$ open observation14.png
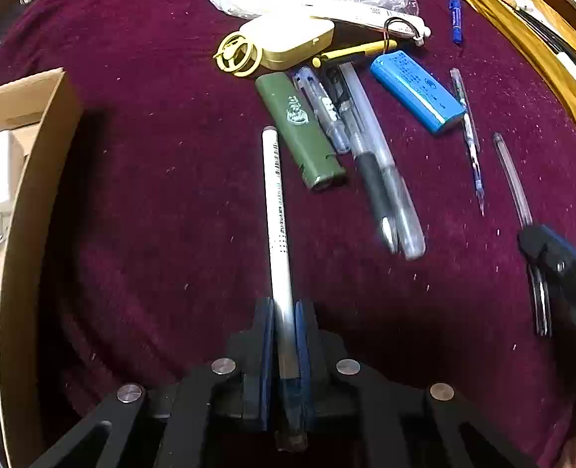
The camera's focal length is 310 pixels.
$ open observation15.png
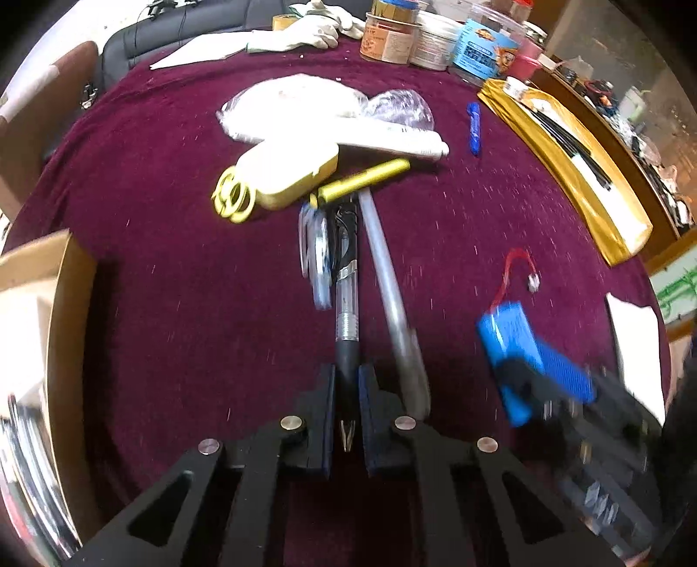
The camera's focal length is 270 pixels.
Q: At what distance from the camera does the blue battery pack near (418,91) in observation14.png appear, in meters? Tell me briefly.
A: About 0.166 m.
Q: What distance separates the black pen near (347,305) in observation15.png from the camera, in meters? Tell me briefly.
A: Looks like 0.134 m.
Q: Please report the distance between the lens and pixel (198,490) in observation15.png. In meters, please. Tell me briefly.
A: It's roughly 0.047 m from the lens.
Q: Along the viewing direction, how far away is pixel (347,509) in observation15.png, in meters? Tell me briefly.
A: Estimated at 0.103 m.
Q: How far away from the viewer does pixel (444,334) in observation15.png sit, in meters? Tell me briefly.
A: Roughly 0.144 m from the viewpoint.
